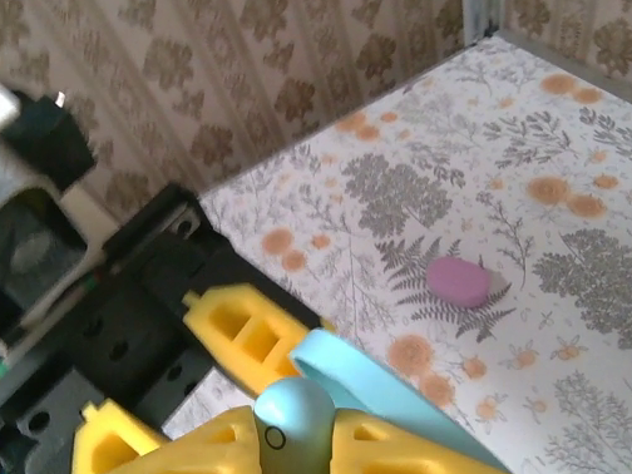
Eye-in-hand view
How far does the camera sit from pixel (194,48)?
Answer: 0.629 m
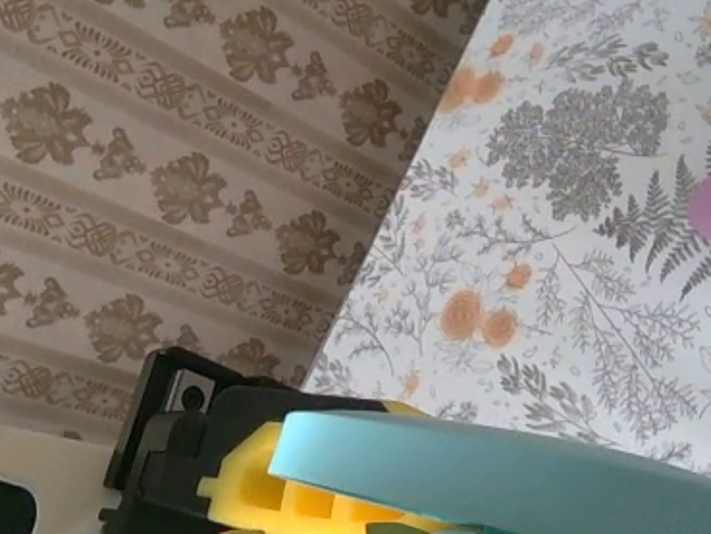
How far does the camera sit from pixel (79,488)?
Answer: 0.155 m
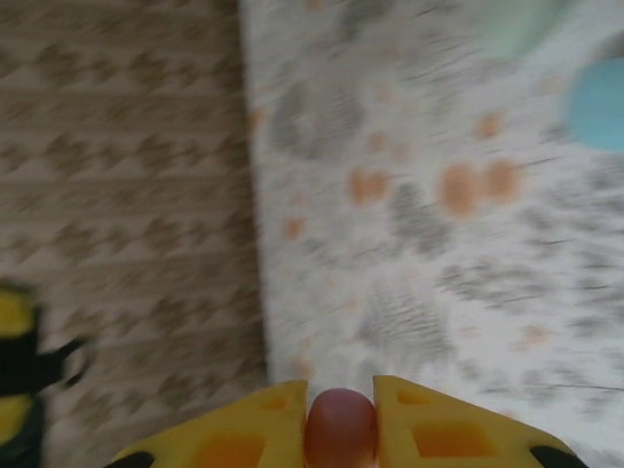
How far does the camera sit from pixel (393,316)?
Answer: 0.415 m
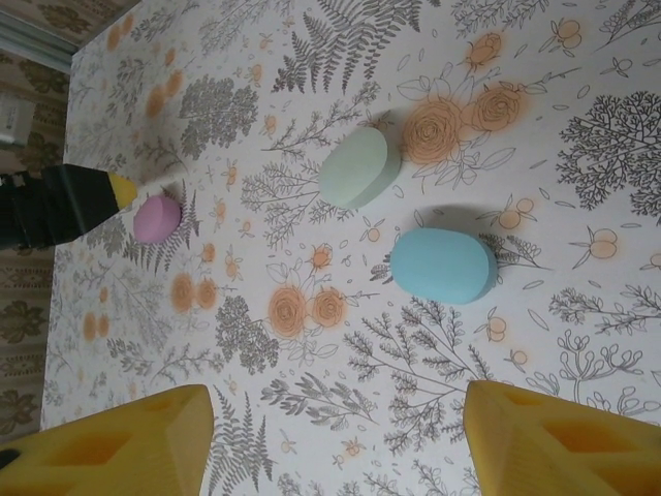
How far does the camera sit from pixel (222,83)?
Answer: 0.403 m
